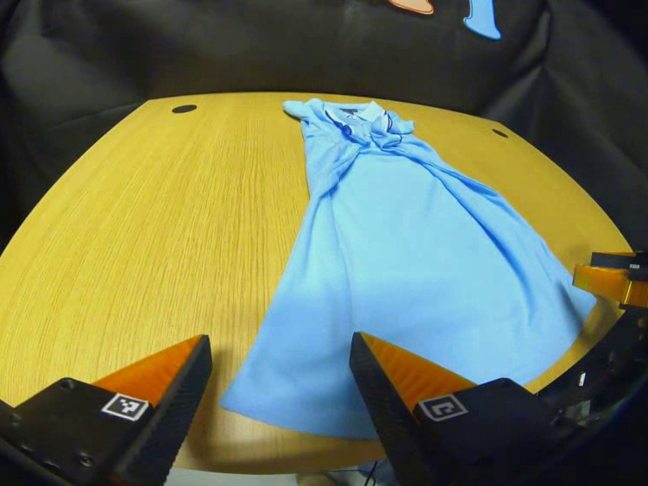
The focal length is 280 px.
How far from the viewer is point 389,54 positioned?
1.651 feet

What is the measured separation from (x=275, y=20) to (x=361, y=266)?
58.7cm

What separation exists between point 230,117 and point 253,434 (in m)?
0.50

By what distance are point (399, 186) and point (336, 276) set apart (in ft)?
0.56

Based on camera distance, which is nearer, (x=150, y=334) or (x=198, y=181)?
(x=150, y=334)

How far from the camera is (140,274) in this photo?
0.584ft

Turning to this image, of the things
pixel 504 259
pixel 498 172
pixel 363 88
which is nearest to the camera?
pixel 504 259

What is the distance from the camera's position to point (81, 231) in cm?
19.2

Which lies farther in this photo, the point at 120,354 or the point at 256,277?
the point at 256,277

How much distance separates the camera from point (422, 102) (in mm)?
658

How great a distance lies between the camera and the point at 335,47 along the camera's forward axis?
1.569 feet

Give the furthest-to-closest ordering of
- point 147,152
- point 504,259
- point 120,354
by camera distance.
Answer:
1. point 147,152
2. point 504,259
3. point 120,354

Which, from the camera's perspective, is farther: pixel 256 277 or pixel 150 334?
pixel 256 277

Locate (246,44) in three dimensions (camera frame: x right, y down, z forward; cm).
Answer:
(-15.1, -49.1, 43.4)

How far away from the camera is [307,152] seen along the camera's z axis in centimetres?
33.2

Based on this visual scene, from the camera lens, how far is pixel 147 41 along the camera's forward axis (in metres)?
0.35

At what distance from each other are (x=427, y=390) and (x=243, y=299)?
0.14 meters

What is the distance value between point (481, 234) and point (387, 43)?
1.807ft

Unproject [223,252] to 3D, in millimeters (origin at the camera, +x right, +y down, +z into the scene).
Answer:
(-80, 9, 210)

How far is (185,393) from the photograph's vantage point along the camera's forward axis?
8.7cm

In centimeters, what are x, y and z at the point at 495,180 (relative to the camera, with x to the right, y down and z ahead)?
(29.5, -11.1, 39.0)

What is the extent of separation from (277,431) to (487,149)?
63.6cm

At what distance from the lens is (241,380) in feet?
0.47
